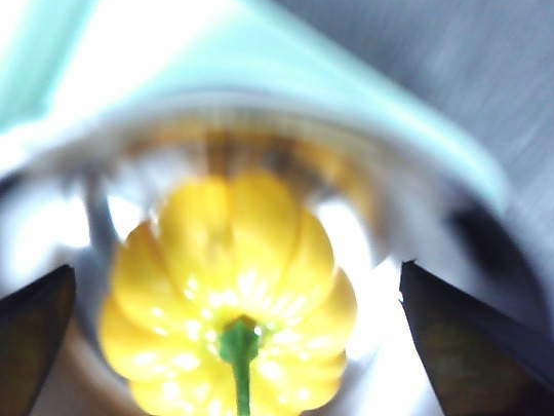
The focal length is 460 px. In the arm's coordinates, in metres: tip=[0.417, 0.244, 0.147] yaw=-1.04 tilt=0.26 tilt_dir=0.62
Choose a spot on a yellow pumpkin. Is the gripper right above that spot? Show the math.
Yellow pumpkin: at (232, 306)
Going straight down, the gripper lands at: (242, 269)
Gap right in the picture ≈ -0.002 m
Gap up in the picture ≈ -0.011 m
Picture right, in the arm's axes = (cos(yaw), sin(yaw)) = (cos(-1.04), sin(-1.04)) = (0.506, -0.862)
Picture up, in the arm's axes = (-sin(yaw), cos(yaw)) = (0.862, 0.506)
Move = gap right * picture right + gap up * picture up = -0.002 * (0.506, -0.862) + (-0.011) * (0.862, 0.506) = (-0.010, -0.004) m
Target = tip + move = (0.417, 0.244) + (-0.010, -0.004) = (0.407, 0.240) m
Distance to move = sqrt((-0.010)^2 + (-0.004)^2) = 0.011 m
Lined up (within 0.02 m)? 0.011 < 0.02, so yes
